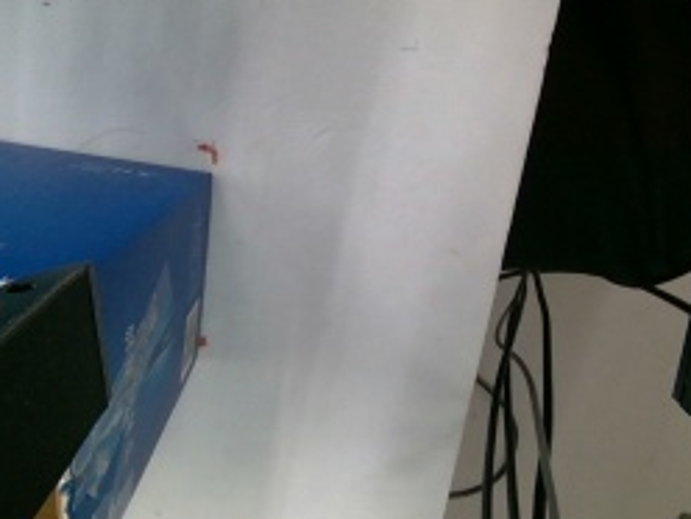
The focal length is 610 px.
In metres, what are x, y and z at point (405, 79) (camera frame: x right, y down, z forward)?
(0.027, -0.080, 0.271)

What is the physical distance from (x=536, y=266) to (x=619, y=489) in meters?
0.813

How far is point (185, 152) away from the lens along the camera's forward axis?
0.280 meters

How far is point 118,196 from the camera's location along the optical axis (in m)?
0.215

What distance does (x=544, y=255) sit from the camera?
41.2 cm

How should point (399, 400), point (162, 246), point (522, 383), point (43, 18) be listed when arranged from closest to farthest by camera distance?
point (162, 246) < point (43, 18) < point (399, 400) < point (522, 383)

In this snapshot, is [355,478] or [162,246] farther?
[355,478]

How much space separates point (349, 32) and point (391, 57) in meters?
0.021

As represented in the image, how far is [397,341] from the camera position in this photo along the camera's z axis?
1.002ft

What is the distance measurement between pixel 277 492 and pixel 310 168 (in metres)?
0.177

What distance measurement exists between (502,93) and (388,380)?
5.90 inches

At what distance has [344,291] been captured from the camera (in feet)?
0.978

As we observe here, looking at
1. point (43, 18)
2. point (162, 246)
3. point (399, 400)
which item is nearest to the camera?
point (162, 246)

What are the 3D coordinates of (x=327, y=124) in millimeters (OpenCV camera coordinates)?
(-8, -61, 276)

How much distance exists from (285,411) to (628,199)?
0.792ft

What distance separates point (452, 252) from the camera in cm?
29.3

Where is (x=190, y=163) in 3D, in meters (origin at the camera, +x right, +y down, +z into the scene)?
(-0.072, -0.045, 0.281)

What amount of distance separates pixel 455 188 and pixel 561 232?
0.467 ft

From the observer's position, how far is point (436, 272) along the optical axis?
11.64 inches

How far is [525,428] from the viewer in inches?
40.51

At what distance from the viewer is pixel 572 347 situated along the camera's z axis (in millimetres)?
976

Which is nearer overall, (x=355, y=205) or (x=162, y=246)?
(x=162, y=246)
